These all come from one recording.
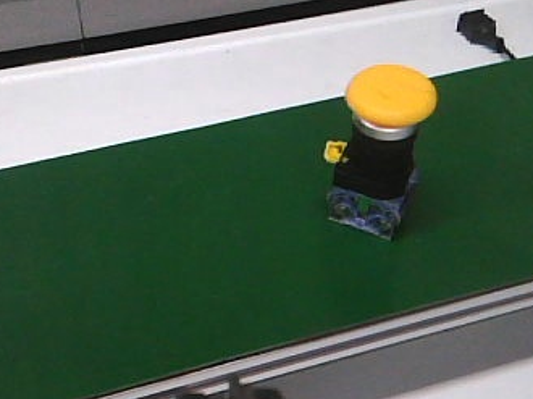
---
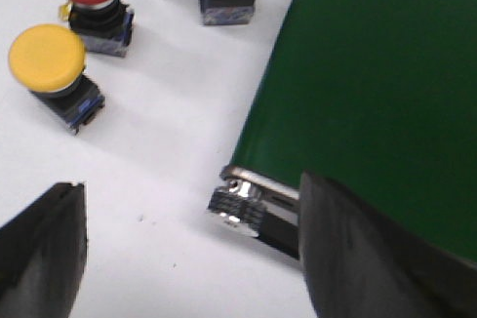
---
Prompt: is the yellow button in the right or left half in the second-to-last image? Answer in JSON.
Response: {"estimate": "right"}

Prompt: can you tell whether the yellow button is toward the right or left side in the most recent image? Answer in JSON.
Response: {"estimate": "left"}

